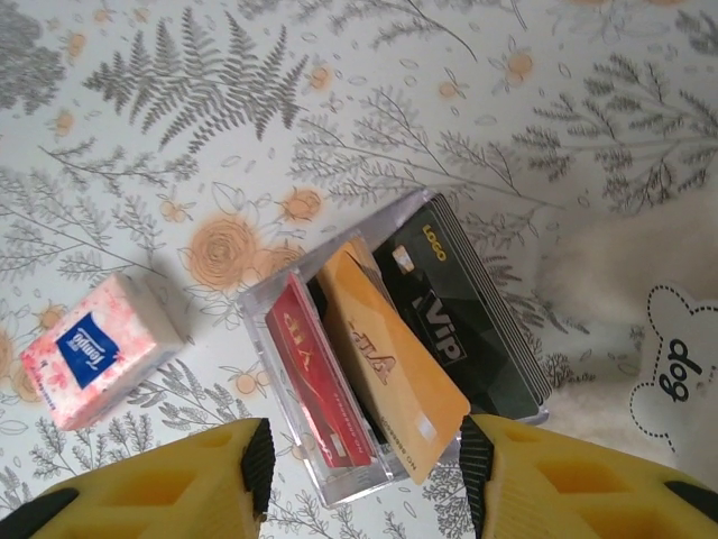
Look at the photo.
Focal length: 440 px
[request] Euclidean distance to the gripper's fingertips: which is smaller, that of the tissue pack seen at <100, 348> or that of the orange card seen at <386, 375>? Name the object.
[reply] orange card
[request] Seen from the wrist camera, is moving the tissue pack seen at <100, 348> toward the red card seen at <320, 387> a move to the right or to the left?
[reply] right
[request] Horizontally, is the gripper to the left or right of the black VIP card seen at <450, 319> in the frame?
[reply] left
